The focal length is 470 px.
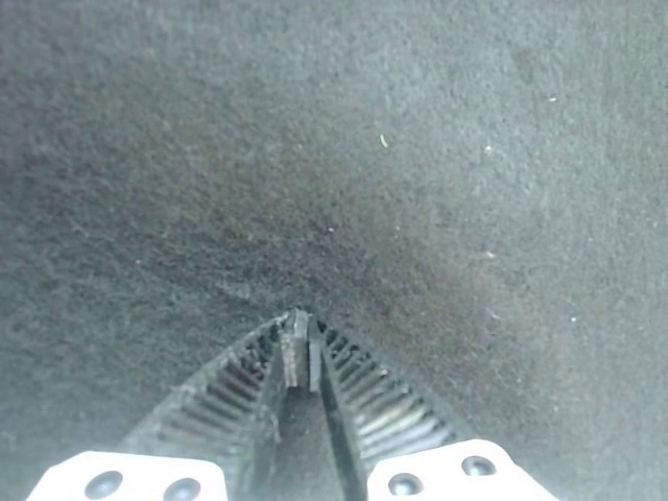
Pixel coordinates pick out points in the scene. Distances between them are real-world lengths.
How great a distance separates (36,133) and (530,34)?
12.8cm

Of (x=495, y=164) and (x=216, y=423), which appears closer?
(x=216, y=423)

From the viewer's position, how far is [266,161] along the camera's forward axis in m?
0.12

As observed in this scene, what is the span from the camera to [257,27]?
12.1 cm

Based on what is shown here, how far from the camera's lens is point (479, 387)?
0.14 m

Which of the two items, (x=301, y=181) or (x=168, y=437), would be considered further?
(x=301, y=181)

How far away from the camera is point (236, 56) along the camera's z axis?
0.12 metres

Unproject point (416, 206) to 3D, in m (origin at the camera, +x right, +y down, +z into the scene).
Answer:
(0.025, -0.010, 0.133)

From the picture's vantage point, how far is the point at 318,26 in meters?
0.12

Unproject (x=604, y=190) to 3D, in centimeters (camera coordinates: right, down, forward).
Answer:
(8.0, -1.5, 13.7)

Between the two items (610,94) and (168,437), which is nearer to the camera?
(168,437)

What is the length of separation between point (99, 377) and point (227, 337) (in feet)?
0.11

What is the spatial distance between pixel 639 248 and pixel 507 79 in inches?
2.44

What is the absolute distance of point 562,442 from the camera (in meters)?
0.14

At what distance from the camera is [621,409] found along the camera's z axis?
12.7 cm

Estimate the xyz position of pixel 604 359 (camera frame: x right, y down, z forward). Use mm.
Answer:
(79, 33, 136)

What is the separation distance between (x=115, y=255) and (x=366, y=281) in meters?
0.07

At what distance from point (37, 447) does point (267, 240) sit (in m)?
0.08

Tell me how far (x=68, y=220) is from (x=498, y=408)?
12.9 centimetres

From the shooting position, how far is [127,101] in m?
0.12

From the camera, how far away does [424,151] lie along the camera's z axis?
13.1 cm
